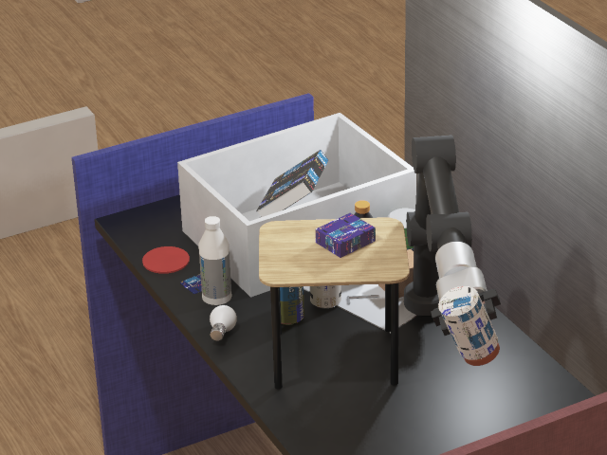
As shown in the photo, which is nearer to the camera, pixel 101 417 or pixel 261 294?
pixel 261 294

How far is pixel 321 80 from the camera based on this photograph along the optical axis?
5.907 meters

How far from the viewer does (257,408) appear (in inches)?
123.27

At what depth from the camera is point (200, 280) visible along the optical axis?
3.494 metres

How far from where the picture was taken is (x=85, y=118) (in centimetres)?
501.7

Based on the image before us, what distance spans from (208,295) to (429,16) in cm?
84.8

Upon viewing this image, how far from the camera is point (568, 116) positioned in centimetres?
338.3

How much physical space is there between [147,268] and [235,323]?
29.8 centimetres

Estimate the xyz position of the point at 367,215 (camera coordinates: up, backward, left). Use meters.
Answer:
(0.024, -3.402, -0.128)

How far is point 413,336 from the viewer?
130.24 inches

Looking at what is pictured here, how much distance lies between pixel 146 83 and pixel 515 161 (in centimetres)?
253.3

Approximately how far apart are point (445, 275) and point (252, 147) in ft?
2.692

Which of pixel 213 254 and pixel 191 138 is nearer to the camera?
pixel 213 254

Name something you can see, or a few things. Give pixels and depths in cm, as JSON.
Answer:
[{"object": "coaster", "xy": [165, 260], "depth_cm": 355.5}, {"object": "bottle", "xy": [214, 263], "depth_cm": 336.5}]

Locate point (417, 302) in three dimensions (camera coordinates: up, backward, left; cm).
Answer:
(-14.8, -334.6, -22.4)

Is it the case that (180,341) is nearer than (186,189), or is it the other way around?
(186,189)

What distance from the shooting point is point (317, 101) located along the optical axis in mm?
5771

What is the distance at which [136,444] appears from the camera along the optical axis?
4151 millimetres
